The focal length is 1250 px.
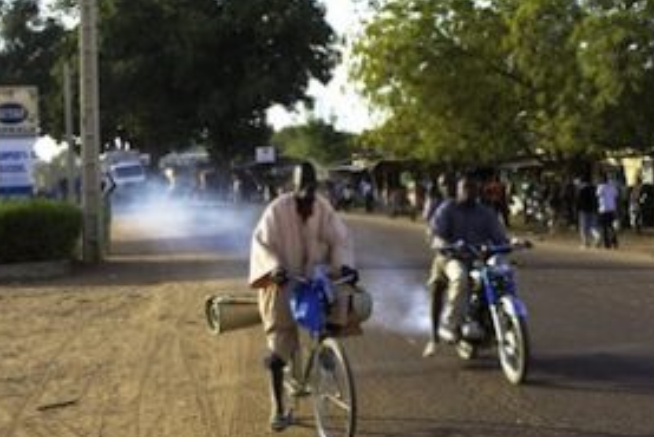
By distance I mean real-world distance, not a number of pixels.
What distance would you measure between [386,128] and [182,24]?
63.2ft

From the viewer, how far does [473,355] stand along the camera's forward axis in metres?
10.1

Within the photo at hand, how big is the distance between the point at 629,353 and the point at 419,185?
40.4 m

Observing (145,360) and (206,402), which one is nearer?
(206,402)

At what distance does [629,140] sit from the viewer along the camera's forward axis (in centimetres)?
3285

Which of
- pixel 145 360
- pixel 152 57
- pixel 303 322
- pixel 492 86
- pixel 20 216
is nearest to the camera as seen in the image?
pixel 303 322

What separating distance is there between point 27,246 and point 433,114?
17190mm

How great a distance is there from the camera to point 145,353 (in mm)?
11523

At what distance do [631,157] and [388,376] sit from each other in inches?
1301

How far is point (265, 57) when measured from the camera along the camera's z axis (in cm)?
5704

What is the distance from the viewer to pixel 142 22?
56830mm

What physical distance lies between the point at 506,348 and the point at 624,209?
28765mm

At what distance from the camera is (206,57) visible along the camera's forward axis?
56.8 m

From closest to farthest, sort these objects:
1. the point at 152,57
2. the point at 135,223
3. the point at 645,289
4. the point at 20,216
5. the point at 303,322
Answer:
the point at 303,322
the point at 645,289
the point at 20,216
the point at 135,223
the point at 152,57

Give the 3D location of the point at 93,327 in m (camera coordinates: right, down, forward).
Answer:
(-2.58, 1.20, 13.76)

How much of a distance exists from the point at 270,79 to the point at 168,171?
30.3 feet

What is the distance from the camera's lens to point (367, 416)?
26.4 ft

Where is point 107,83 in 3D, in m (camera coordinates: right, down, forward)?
(-9.97, -6.11, 56.43)

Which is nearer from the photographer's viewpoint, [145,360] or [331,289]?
[331,289]

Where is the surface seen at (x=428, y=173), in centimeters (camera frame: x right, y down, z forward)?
(454, -201, 5612)

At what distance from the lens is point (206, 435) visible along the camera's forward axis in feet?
25.3

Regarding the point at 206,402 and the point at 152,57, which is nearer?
the point at 206,402

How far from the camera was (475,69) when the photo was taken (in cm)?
3453
